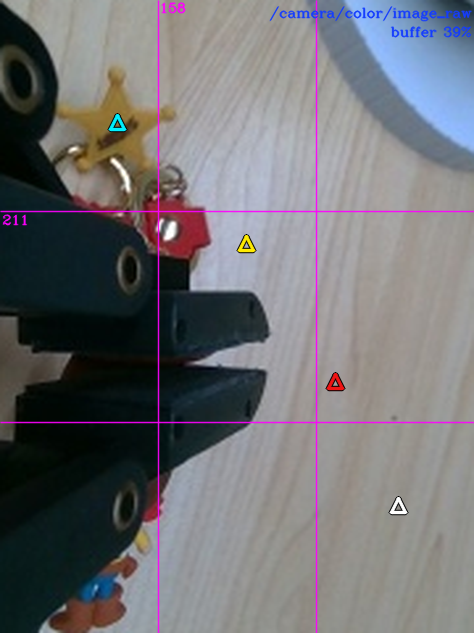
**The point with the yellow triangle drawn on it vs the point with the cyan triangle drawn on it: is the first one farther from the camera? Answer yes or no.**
yes

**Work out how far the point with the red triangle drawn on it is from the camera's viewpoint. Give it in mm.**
around 198 mm

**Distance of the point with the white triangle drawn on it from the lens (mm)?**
around 211 mm

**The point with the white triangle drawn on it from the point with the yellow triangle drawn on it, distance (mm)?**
around 112 mm

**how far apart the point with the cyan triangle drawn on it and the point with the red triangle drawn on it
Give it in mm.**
around 110 mm

